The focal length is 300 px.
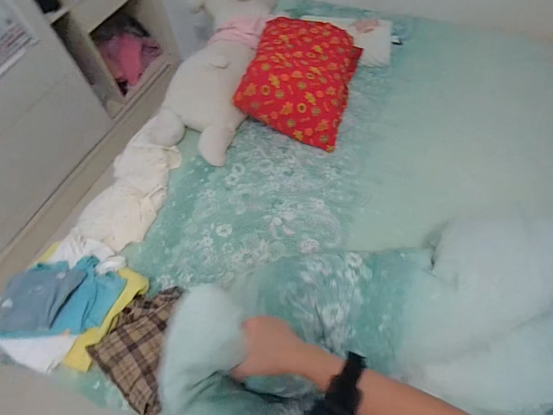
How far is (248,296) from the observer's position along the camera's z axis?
2.247 feet

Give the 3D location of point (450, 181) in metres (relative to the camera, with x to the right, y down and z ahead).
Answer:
(0.612, -0.092, 1.045)

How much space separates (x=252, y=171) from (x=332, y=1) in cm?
105.4

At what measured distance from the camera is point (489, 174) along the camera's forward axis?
107.5cm

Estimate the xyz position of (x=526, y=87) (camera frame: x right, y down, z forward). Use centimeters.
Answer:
(105.6, -50.6, 125.4)

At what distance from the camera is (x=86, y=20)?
145.4 cm

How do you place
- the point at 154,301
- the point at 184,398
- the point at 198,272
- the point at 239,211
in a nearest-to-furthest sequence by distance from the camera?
the point at 184,398 → the point at 154,301 → the point at 198,272 → the point at 239,211

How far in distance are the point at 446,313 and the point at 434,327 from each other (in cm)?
4.3

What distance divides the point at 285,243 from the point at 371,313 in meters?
0.35

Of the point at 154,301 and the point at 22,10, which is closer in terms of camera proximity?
the point at 154,301

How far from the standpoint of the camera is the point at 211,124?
1111mm

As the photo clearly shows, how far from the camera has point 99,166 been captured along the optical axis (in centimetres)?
170.2

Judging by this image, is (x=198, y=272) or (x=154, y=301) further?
(x=198, y=272)

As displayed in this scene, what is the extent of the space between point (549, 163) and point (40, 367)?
5.712 feet

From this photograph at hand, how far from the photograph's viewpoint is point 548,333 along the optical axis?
2.278ft

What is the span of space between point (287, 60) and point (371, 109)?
1.306 feet

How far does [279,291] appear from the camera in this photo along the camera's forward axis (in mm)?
681

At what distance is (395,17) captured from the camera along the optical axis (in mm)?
1414

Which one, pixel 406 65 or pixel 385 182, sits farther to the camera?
pixel 406 65

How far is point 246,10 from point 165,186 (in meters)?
0.91

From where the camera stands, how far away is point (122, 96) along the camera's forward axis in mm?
1787

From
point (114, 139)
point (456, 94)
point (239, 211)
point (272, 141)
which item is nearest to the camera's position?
point (239, 211)

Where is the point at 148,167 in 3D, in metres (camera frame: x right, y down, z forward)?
(-0.442, -0.138, 1.025)
